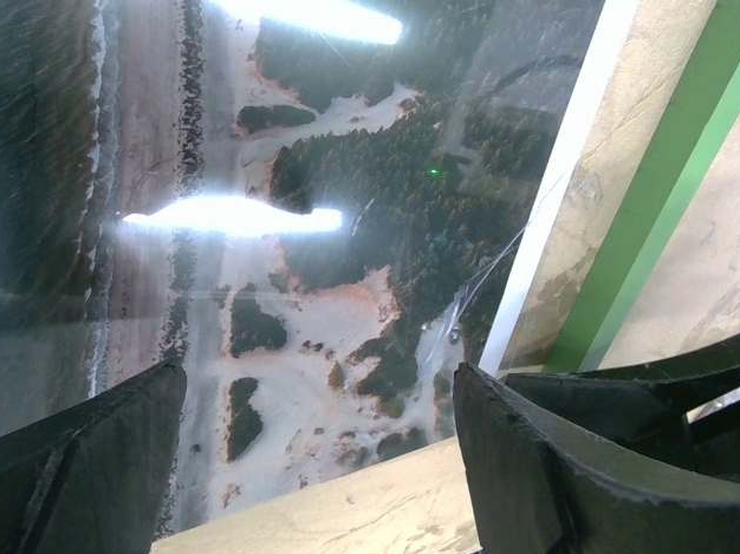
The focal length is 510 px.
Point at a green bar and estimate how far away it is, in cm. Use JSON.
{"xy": [724, 38], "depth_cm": 19.7}
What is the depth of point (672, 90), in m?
0.214
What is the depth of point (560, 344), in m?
0.294
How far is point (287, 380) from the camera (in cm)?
20.2
